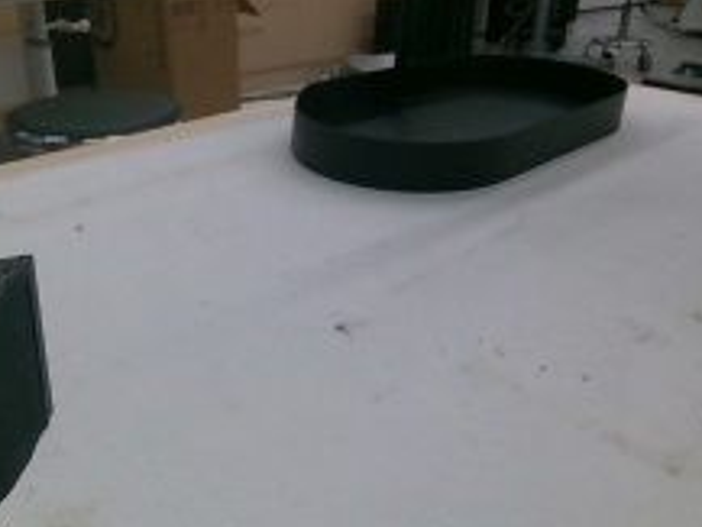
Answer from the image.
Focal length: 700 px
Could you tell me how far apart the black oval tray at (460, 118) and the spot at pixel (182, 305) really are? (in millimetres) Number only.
345
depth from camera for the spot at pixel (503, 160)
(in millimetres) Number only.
415
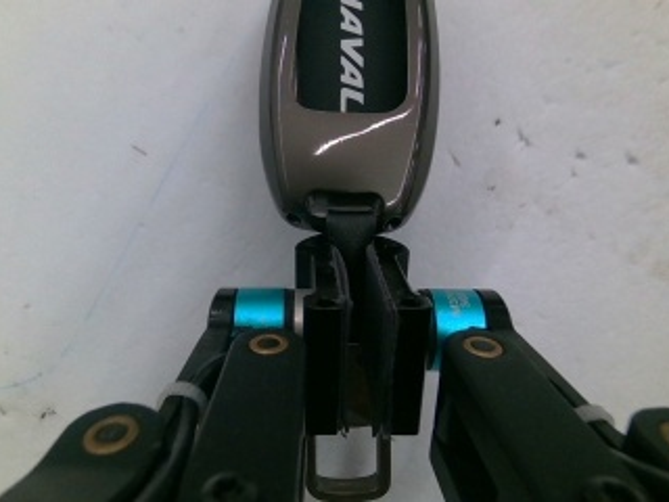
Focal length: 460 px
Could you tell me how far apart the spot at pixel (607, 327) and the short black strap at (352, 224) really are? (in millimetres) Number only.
84
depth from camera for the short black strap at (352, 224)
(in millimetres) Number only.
91
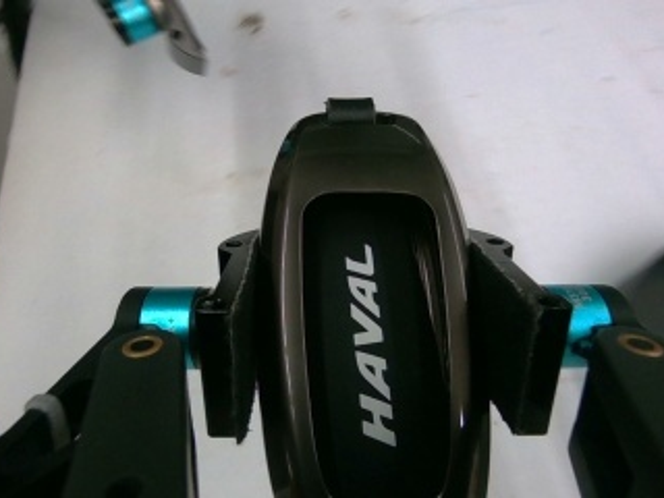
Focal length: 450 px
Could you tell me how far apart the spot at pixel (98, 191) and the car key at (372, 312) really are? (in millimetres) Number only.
234
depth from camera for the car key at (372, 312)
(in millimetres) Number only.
89
